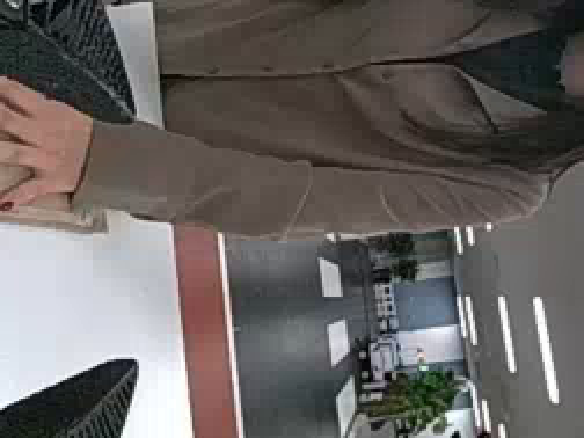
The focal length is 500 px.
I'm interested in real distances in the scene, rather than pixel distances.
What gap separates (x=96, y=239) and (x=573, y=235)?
4.871 meters

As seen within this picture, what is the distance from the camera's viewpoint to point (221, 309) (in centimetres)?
316.1

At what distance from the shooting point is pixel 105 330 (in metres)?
0.506

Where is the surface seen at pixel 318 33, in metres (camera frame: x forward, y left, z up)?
(0.649, -0.035, 0.236)

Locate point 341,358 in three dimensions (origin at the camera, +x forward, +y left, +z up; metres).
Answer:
(7.437, -0.758, -2.089)

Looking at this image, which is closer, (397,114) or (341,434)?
(397,114)

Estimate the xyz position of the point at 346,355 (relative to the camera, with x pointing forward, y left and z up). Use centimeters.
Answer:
(798.0, -88.8, -220.5)

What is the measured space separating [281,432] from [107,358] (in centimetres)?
376.0

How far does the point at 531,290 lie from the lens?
6344 millimetres

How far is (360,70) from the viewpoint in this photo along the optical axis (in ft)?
2.040

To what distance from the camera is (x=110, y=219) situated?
552mm

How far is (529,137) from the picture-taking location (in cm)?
59.4

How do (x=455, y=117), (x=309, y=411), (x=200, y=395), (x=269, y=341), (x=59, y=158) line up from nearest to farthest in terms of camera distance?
(x=59, y=158) → (x=455, y=117) → (x=200, y=395) → (x=269, y=341) → (x=309, y=411)

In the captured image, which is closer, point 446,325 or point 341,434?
point 341,434

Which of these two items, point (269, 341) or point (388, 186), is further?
point (269, 341)

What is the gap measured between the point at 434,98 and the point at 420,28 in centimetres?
8.5

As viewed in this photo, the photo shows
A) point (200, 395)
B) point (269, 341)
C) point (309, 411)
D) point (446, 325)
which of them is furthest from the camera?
point (446, 325)

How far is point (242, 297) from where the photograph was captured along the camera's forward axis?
3551mm

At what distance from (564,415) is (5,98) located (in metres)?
6.572

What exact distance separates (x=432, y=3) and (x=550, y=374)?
6318 millimetres

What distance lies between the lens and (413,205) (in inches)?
23.92

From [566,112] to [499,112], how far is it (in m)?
0.079

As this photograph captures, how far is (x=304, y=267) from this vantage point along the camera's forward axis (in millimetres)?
5801
